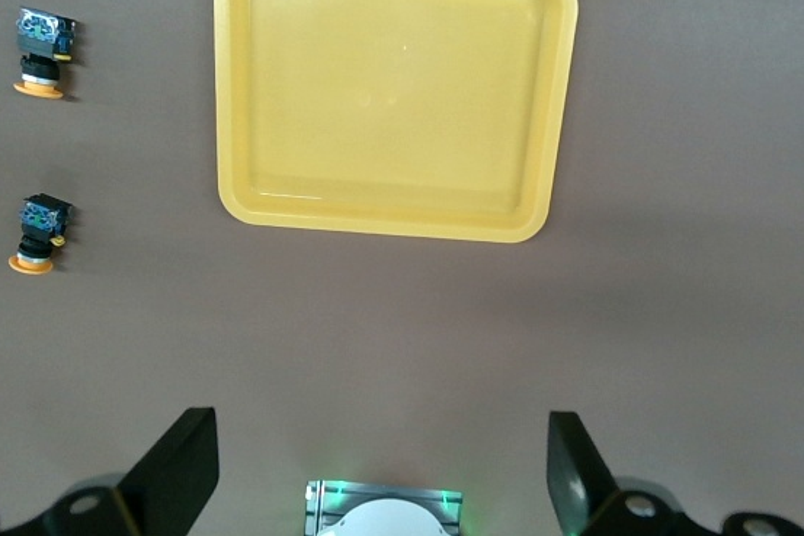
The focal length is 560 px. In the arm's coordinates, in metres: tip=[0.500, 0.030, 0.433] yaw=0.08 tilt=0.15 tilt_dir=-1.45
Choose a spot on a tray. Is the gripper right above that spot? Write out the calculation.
Tray: at (391, 83)
Going straight down, the gripper lands at: (409, 166)
Offset right in the image ≈ -0.015 m
Offset up in the image ≈ 0.084 m
Image right, in the arm's axes = (cos(yaw), sin(yaw)) = (cos(0.08), sin(0.08)) = (0.997, 0.080)
Image up, in the arm's axes = (-sin(yaw), cos(yaw)) = (-0.080, 0.997)
Move = offset right * image right + offset up * image up = -0.015 * (0.997, 0.080) + 0.084 * (-0.080, 0.997) = (-0.022, 0.083) m
Target = tip + move = (0.500, 0.030) + (-0.022, 0.083) = (0.478, 0.113) m
Distance to move = sqrt((-0.022)^2 + 0.083^2) = 0.086 m
Lined up (within 0.02 m)? 0.086 >= 0.02, so no
